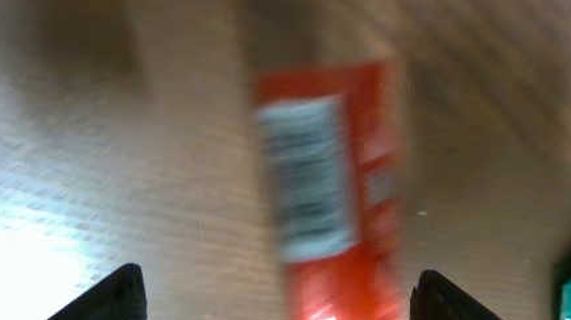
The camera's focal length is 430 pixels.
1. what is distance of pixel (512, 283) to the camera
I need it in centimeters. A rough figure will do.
About 28 cm
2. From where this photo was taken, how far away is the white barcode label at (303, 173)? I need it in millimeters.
About 177 mm
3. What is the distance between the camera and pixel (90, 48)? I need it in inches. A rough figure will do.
About 5 in
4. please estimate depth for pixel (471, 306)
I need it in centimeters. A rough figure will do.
About 8 cm
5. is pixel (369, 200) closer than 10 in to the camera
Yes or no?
Yes
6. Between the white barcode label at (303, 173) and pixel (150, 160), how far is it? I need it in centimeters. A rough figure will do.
About 6 cm
